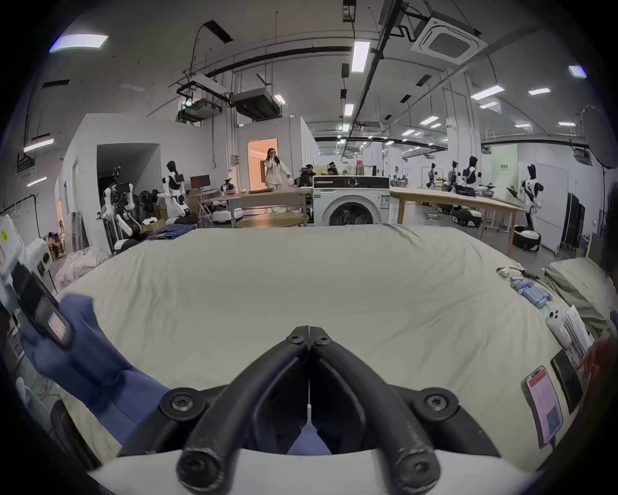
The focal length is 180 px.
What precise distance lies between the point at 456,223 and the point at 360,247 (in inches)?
159.52

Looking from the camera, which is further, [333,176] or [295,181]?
[295,181]

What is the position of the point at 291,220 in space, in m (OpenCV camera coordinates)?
(-0.175, -0.271, 1.792)

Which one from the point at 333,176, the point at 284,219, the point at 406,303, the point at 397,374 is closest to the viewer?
the point at 397,374

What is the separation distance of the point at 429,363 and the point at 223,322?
0.371m

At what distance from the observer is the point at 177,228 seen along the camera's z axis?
0.970 m

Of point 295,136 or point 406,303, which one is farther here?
point 295,136

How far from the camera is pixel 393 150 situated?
651.5cm

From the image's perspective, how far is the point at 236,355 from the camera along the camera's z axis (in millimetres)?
246

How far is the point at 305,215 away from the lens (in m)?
1.720

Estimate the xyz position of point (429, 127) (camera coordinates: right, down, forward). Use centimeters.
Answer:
(523.9, -522.6, 566.4)

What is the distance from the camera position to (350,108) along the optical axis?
17.355 feet

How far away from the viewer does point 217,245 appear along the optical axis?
0.756m

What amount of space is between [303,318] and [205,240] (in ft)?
2.428

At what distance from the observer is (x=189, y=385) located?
17.9 centimetres

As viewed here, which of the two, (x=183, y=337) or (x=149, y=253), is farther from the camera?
(x=149, y=253)

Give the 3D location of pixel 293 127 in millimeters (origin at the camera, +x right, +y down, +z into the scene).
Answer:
(-520, -4035, 5315)

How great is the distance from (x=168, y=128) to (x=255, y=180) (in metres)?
3.588

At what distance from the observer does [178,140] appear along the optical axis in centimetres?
378.7

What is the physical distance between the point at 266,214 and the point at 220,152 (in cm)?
469.7

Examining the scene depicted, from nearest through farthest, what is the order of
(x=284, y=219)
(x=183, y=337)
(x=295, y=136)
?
(x=183, y=337) < (x=284, y=219) < (x=295, y=136)

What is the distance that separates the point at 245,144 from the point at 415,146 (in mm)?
6816

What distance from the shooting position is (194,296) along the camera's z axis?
392mm
